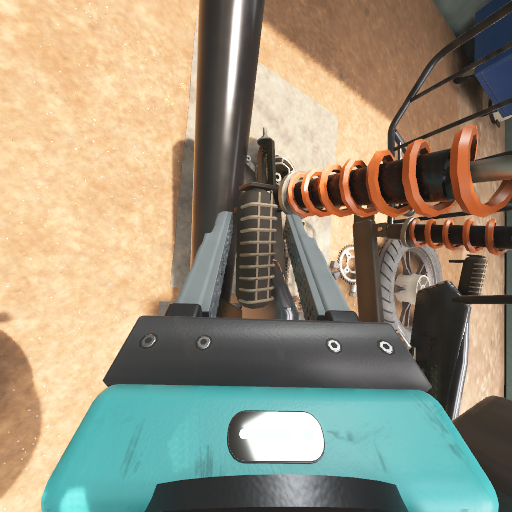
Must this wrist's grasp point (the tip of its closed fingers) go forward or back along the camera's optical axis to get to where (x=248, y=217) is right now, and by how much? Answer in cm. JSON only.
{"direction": "back", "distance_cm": 3.5}

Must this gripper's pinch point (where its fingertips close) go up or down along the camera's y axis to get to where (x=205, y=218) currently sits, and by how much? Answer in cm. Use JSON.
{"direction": "up", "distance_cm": 2.7}

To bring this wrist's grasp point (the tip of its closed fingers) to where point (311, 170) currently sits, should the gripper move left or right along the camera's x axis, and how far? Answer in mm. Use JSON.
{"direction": "right", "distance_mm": 54}

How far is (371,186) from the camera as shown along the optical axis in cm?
14.2

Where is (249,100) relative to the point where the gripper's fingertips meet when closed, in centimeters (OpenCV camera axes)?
(-1.2, -19.7, 12.5)

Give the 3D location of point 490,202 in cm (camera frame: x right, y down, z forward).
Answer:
(13.3, -3.0, 11.4)

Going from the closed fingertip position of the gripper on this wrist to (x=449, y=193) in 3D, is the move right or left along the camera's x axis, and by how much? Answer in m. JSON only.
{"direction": "right", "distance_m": 0.114}

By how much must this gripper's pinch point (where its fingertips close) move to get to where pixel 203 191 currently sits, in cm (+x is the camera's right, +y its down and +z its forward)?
(-7.8, -6.5, 12.4)

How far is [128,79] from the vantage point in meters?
0.502

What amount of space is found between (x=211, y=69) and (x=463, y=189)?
314 mm

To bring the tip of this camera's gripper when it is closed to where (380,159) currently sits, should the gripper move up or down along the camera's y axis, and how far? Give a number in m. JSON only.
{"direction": "up", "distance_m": 0.041}

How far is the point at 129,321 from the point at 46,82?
21.71 inches

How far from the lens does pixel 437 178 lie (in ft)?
0.384

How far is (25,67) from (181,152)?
0.320 metres

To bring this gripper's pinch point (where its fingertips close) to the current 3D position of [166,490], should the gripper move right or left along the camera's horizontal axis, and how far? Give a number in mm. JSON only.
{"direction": "left", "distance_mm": 17}

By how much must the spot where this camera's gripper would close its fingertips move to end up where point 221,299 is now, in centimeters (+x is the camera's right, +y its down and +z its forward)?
(-5.6, 9.6, 14.8)

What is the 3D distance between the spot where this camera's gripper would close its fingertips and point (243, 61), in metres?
0.257

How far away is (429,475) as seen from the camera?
1.44 inches

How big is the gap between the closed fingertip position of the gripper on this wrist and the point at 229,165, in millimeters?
163

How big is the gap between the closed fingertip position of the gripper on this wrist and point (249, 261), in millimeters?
44
